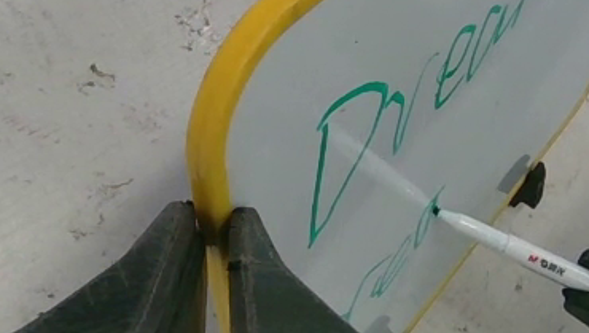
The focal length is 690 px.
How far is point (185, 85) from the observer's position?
0.374 m

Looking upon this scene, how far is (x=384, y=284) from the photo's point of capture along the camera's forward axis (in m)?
0.279

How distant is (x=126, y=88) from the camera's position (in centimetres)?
35.6

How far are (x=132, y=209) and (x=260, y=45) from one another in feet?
0.774

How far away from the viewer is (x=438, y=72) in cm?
20.8

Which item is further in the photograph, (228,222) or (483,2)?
(483,2)

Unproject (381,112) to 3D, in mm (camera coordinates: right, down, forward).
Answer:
(23, -15, 188)

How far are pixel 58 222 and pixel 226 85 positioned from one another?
0.744 feet

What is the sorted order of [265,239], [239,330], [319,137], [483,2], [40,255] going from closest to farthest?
[239,330] < [265,239] < [319,137] < [483,2] < [40,255]

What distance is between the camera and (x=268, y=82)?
13.3 centimetres

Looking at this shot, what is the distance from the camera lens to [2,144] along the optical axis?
1.046 ft

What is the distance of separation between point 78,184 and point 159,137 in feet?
0.165

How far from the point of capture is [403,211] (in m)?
0.250

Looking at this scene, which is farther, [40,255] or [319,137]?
[40,255]

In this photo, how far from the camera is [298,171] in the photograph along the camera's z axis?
6.45 inches

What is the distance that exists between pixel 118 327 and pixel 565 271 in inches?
9.51

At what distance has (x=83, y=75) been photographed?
0.346 m

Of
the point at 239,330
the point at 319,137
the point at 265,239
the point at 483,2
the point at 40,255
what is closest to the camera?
the point at 239,330

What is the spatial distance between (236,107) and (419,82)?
8.4cm

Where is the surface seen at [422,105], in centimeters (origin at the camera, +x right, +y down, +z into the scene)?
(3.8, -1.8, 21.1)

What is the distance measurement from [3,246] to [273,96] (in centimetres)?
22.2

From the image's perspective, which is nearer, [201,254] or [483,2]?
[201,254]

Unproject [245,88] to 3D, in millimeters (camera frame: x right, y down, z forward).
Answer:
(-9, -15, 128)
